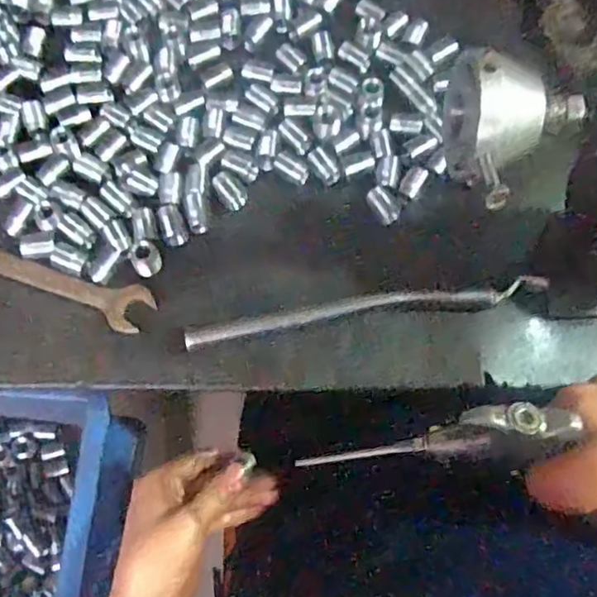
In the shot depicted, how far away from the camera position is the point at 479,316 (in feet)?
1.351

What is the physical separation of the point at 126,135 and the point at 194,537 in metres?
0.281

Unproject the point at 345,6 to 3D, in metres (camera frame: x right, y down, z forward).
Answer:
(0.035, -0.223, 0.482)

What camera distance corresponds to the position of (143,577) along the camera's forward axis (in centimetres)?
37.2

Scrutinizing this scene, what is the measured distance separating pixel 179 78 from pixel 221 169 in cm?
8.2

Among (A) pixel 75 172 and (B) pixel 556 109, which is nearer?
(B) pixel 556 109

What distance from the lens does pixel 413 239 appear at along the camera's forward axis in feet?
1.393

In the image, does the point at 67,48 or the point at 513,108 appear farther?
the point at 67,48

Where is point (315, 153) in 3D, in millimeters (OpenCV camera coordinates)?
(12, -102, 439)

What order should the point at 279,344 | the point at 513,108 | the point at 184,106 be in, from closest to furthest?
the point at 513,108
the point at 279,344
the point at 184,106

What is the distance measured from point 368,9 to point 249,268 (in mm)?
225

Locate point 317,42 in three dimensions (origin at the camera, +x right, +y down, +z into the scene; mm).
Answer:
(14, -191, 470)

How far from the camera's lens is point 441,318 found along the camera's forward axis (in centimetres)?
41.2

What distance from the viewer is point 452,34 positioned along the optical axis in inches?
18.98

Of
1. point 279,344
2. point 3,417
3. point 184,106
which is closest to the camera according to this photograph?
point 279,344

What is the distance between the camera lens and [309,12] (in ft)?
1.572

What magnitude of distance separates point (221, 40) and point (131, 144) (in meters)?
0.109

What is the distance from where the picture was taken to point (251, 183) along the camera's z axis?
432mm

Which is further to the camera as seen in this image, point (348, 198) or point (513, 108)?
point (348, 198)

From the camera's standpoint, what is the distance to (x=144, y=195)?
422mm

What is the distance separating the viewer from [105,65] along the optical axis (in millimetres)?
456

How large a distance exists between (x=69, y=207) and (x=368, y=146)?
0.211 meters

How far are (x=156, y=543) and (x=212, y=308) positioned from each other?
0.155 meters
